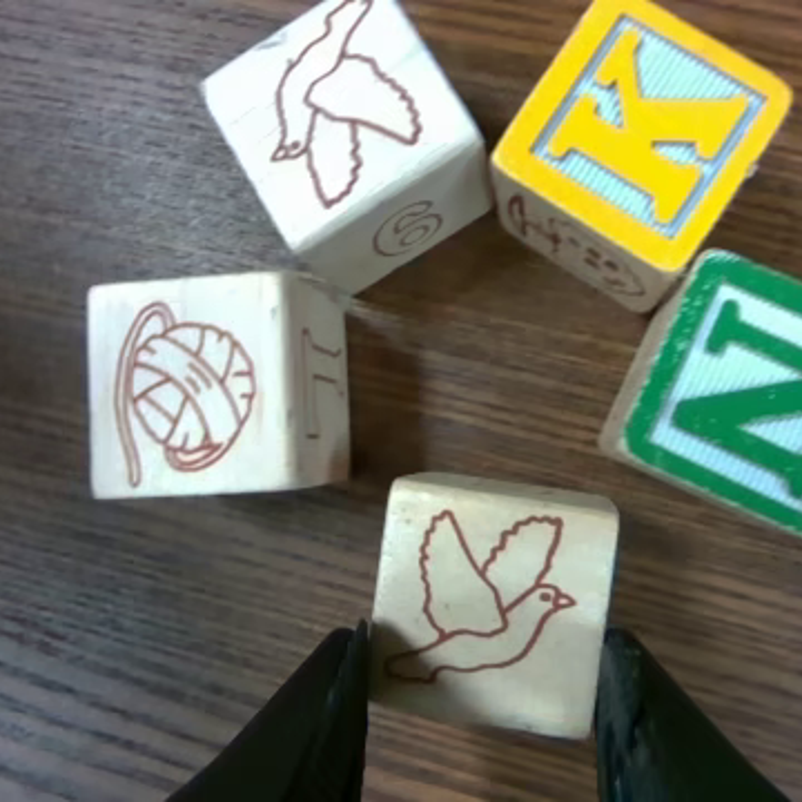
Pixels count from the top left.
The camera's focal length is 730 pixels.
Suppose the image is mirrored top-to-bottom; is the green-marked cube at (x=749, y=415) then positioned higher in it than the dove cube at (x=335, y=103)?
yes
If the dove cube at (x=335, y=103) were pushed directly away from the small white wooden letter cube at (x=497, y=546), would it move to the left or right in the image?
left
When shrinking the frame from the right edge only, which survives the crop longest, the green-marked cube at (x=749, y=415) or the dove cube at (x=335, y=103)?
the dove cube
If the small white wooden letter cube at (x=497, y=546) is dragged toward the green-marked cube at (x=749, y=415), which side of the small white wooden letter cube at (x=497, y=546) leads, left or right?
right
